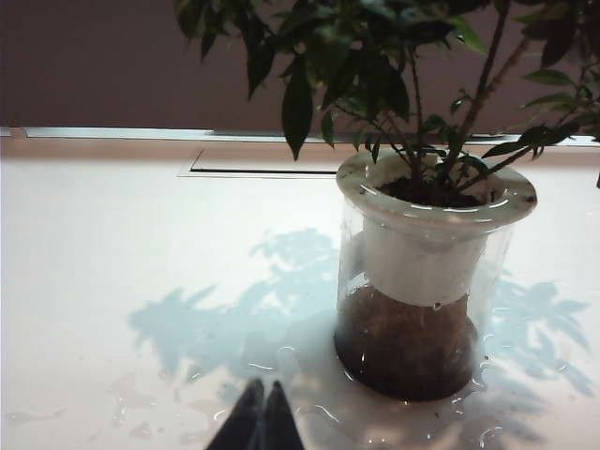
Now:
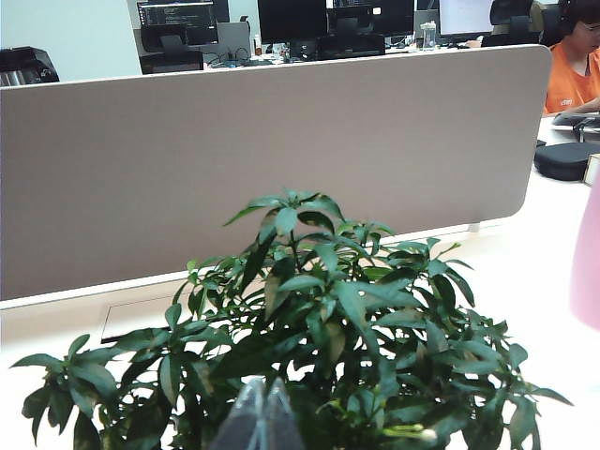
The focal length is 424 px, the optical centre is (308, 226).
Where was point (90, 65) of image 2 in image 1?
out of view
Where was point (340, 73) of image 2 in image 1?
out of view
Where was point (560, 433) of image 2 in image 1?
out of view
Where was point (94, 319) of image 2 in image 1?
[186, 156]
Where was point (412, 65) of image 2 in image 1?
out of view
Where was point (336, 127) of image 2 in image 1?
out of view
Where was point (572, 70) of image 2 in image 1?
out of view
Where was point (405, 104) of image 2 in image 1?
out of view
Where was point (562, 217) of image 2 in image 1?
out of view
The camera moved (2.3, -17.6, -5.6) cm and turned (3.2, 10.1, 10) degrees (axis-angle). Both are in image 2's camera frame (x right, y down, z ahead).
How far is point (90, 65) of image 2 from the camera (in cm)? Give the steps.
Match in image 1: out of view, so can't triangulate
Depth by eye ≈ 232.8 cm
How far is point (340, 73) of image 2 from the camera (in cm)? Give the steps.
Match in image 1: out of view, so can't triangulate
Depth by eye ≈ 65.5 cm
